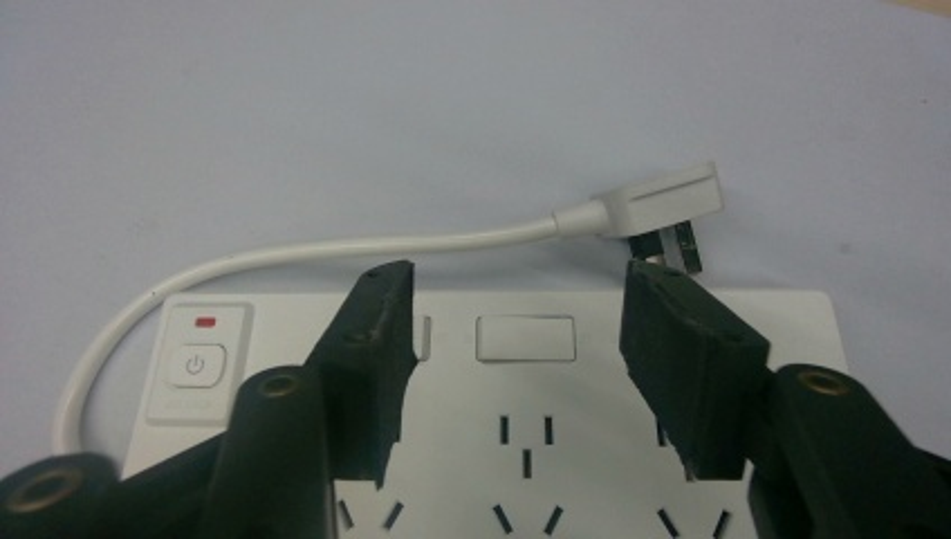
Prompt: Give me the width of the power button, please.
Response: 12 millimetres

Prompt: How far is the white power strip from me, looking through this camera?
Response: 135 millimetres

